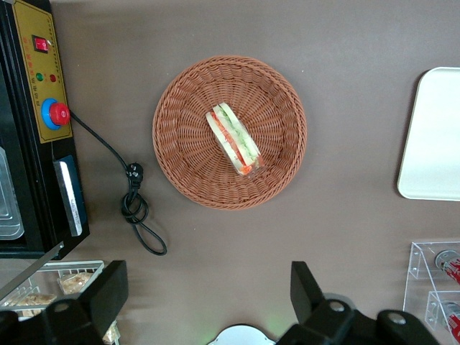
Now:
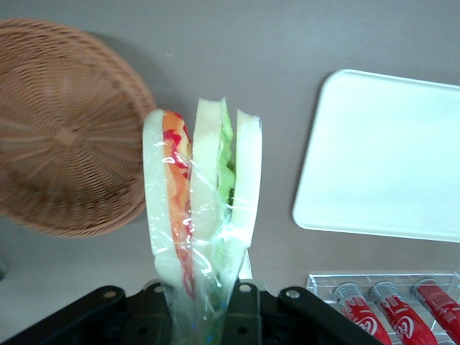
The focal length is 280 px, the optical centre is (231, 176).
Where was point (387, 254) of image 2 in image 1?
out of view
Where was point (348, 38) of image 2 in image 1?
[438, 44]
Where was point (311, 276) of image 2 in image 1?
[414, 243]
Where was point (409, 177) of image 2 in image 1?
out of view
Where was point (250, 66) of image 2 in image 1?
[361, 73]
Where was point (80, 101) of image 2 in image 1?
[241, 108]
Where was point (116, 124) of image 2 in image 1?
[265, 123]
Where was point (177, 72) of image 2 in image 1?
[308, 82]
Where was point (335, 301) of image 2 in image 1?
[438, 267]
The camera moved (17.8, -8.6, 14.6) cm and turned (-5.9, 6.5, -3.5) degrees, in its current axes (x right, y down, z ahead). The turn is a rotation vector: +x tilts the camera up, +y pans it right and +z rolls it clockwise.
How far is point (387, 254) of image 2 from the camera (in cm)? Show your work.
Match in image 1: out of view, so can't triangulate
Estimated depth ≈ 53.3 cm
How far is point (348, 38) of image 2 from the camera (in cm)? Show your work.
Match in image 1: (438, 44)
Lens distortion: small
Without the rotation = (438, 44) rotated by (5.9, -6.5, 3.5) degrees = (409, 31)
Parallax in x = 409 − 348 = 61 px
Pixels from centre = 409 − 231 = 178 px
Depth = (focal length × move right − pixels from centre × move ahead) / parallax = (280 × 17.8 − 178 × 14.6) / 61 = (4984 − 2598.8) / 61 = 2385.2 / 61 = 39.1 cm
